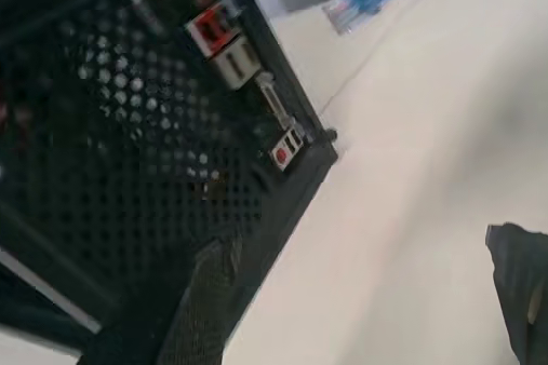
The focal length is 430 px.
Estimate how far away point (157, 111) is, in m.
0.195
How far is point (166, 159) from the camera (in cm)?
19.8
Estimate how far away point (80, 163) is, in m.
0.166
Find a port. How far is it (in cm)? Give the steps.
Position in the image: (237, 62)
Endpoints: (225, 48), (251, 78)
Span in pixels = √((251 - 225)² + (78 - 48)²) = 40 px
Real span ≈ 2.2 cm
Distance from the camera = focal length · real span / span in pixels = 430 · 2.2 / 40 = 23.7 cm
